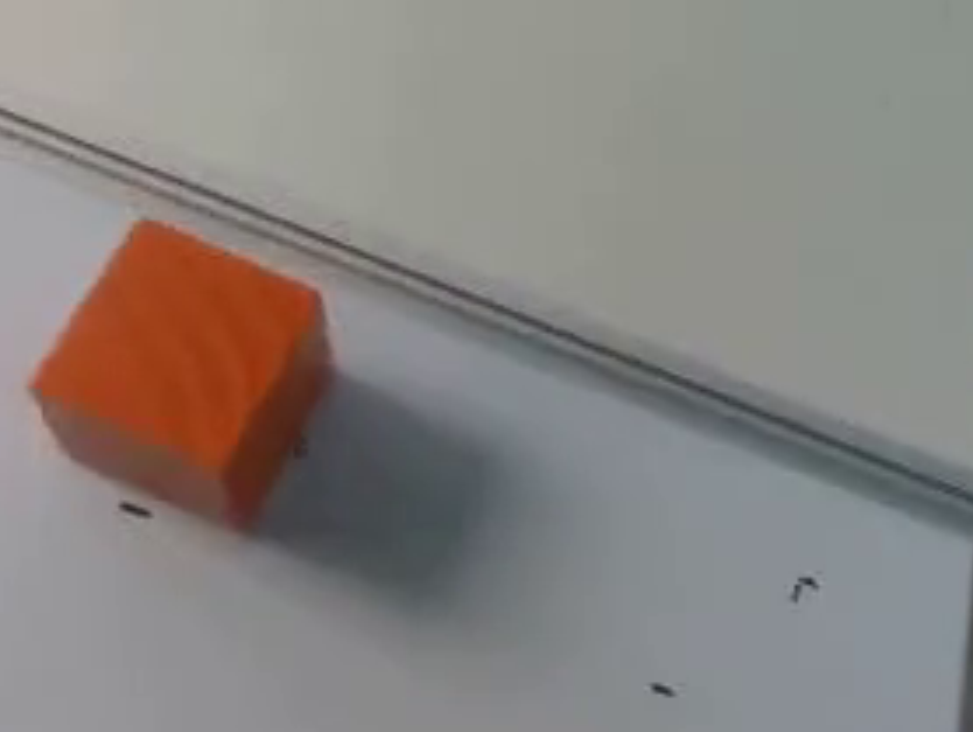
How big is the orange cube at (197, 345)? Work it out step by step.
Physical size ≈ 6.3 cm
Endpoints: (129, 481), (242, 256)
Apparent size = √((242 - 129)² + (481 - 256)²) = 252 px
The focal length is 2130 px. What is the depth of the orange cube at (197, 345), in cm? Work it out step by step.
Depth = focal length × physical size / apparent size = 2130 × 6.3 / 252 = 53.2 cm
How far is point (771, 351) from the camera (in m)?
0.574
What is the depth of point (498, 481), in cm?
54.8
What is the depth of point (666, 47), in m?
0.613
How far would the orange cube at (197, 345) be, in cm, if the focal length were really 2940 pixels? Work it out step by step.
Depth = focal length × physical size / apparent size = 2940 × 6.3 / 252 = 73.5 cm
